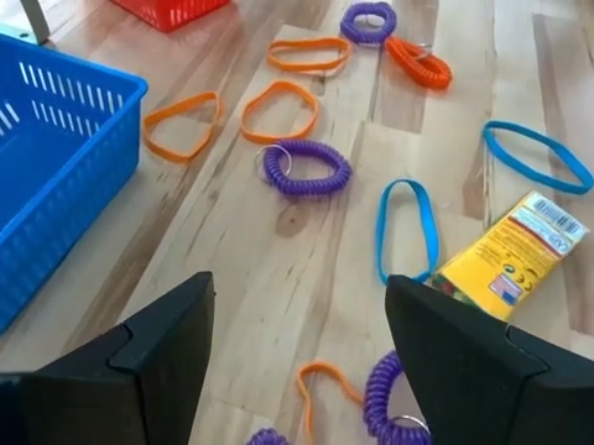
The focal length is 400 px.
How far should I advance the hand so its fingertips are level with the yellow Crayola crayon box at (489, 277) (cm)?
In the gripper's forward direction, the gap from the tips to the yellow Crayola crayon box at (489, 277) measures 8.7 centimeters.
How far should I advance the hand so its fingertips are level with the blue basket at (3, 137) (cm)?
In the gripper's forward direction, the gap from the tips to the blue basket at (3, 137) measures 16.1 centimeters.
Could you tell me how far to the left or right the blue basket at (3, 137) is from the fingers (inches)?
For the fingers to line up with the blue basket at (3, 137), the hand should shift 7.0 inches to the left.
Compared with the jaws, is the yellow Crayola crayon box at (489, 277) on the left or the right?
To center on the yellow Crayola crayon box at (489, 277), the arm must translate right.
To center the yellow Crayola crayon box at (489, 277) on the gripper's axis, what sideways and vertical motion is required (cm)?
The sideways and vertical offset from the gripper's axis to the yellow Crayola crayon box at (489, 277) is 10.6 centimeters to the right and 3.9 centimeters down.
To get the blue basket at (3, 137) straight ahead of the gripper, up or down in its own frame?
For pointing at the blue basket at (3, 137), the required vertical shift in the end effector's frame is up.
